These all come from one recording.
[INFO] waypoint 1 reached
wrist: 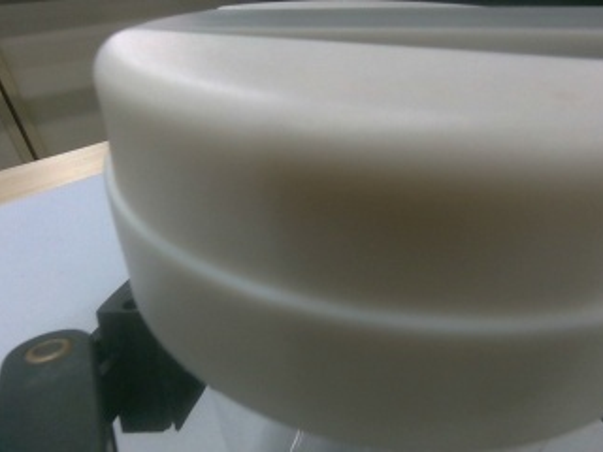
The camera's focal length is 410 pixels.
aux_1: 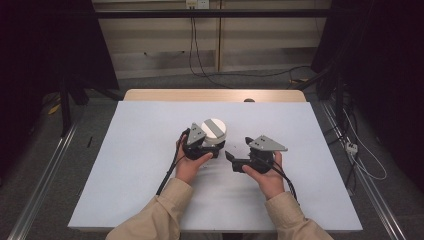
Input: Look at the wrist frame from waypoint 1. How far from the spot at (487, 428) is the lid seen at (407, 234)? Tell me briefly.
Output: 3.0cm or so.
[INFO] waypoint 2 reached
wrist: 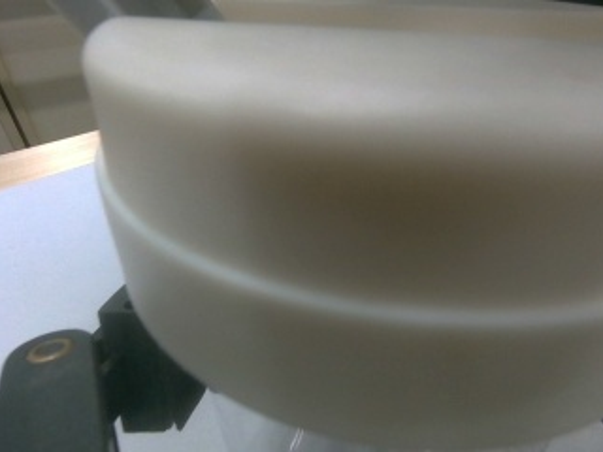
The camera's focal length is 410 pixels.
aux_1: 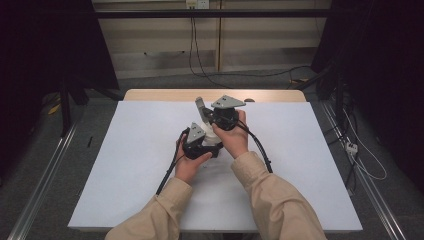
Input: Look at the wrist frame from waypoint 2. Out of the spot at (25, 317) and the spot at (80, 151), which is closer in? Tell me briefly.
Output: Looks like the spot at (25, 317).
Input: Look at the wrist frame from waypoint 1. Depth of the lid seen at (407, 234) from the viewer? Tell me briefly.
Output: Close to 4.6cm.
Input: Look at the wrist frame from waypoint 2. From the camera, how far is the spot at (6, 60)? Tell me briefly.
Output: Somewhere near 112.6cm.
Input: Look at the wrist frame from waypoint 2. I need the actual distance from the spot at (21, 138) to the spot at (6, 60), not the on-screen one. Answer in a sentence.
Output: It's about 20.6cm.
